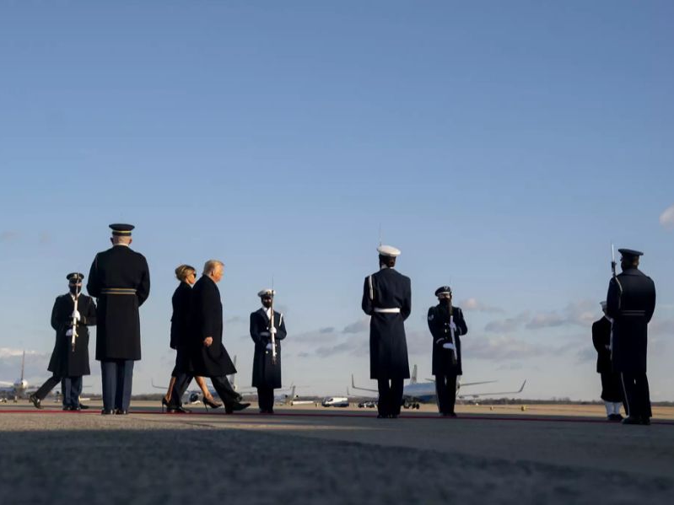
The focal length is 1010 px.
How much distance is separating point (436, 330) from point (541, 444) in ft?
30.4

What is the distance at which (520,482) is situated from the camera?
3607 mm

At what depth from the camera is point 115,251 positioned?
12.0m

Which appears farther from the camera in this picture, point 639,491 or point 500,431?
point 500,431

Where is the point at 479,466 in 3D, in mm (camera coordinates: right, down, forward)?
(591, 889, 4188)

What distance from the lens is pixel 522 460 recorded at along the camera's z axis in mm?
4622

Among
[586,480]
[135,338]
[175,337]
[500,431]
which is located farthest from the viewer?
[175,337]

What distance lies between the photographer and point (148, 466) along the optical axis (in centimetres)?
400

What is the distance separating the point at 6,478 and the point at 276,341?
1203cm

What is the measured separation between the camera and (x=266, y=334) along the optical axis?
15432 millimetres

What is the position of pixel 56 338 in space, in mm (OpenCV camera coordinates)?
(-4645, 1427, 16640)

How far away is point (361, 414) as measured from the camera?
15.9 meters

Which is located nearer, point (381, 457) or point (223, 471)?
point (223, 471)

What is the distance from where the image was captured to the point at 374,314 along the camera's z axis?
12.5 m

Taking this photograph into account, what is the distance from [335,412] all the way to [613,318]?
7.24 metres

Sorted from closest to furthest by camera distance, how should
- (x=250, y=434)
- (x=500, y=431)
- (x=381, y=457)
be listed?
(x=381, y=457), (x=250, y=434), (x=500, y=431)

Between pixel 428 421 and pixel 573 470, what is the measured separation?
6.48 meters

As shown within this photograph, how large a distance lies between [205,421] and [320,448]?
11.5ft

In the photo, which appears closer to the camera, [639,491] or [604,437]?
[639,491]

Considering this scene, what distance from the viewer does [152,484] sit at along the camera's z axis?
11.1 ft

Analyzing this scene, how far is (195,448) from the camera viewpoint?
194 inches

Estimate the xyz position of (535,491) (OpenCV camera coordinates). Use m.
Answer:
(0.66, 0.79, 3.36)

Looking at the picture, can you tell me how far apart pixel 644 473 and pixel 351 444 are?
1.68 meters
